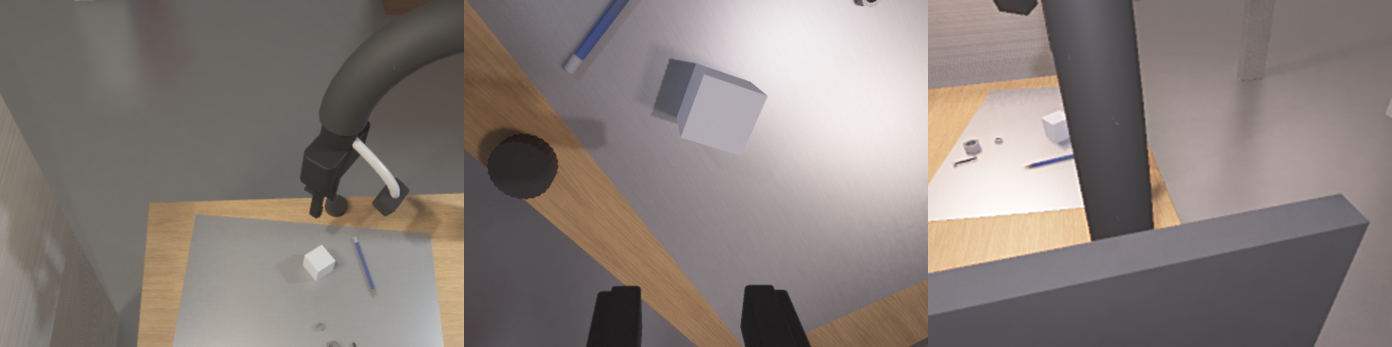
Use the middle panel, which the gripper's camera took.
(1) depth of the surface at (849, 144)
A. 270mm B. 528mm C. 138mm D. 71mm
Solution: A.
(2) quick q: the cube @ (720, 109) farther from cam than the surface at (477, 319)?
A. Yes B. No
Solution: B.
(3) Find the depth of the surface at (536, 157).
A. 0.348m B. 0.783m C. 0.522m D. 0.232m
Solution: D.
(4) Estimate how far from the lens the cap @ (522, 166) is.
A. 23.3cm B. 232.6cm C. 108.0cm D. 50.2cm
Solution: A.
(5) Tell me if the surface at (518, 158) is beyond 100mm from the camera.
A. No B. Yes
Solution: B.
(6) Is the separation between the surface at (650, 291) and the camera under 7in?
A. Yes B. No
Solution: B.
